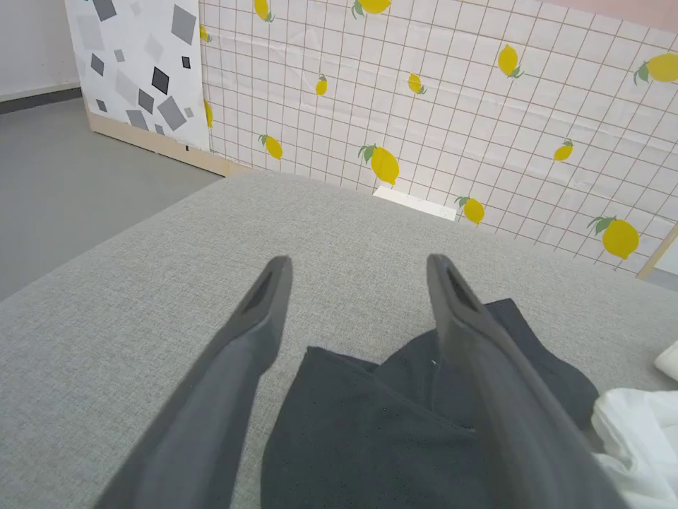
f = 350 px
[request] Quick one: depth of the wall panel @ 496,127?
[reply] Close to 79.2 cm.
[request] Point 147,281 closer than 60 cm to the lens? (yes/no)
[reply] Yes
[request] Is point 137,392 set back farther from the camera than point 122,190? (yes/no)
[reply] No
[request] Guess how far point 656,85 is from the lens.
[reply] Point 656,85 sits about 63.9 cm away.
[request] checking depth order, point 555,369 or point 126,117 nearer the camera?
[reply] point 555,369
